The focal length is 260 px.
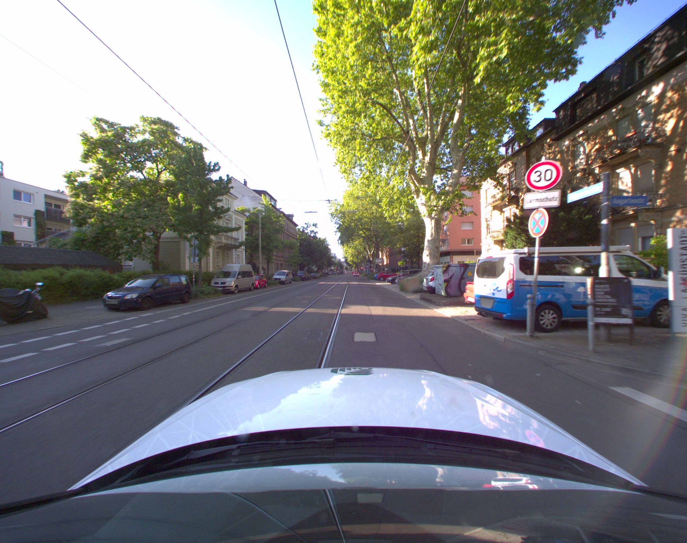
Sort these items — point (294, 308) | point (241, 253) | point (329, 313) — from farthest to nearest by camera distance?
point (241, 253) → point (294, 308) → point (329, 313)

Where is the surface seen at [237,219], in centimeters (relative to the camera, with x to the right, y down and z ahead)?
(-1562, -704, 3609)

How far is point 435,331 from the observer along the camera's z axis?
6.70m

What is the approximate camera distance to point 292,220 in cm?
7188

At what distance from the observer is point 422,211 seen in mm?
19338

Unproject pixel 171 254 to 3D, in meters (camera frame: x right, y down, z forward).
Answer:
(-17.01, -1.45, 24.77)

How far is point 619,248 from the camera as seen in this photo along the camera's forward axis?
640 cm

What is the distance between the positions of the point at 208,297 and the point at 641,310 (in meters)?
19.6

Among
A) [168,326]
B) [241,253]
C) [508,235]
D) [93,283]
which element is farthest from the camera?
[241,253]

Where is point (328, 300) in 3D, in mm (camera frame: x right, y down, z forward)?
(-1079, 1612, 13768)

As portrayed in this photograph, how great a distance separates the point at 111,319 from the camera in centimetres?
936

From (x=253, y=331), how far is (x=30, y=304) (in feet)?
29.3

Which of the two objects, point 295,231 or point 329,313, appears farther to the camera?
point 295,231

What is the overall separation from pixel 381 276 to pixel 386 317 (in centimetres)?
3411

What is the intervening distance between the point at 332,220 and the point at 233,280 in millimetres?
35560

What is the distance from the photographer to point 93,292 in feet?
46.6

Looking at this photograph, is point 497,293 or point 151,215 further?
point 151,215

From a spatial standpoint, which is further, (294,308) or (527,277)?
(294,308)

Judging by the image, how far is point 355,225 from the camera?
46598 millimetres

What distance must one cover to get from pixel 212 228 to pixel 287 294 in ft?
21.5

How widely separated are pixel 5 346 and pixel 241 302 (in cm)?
788

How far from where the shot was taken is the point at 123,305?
10914 millimetres

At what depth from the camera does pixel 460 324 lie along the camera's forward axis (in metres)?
7.70
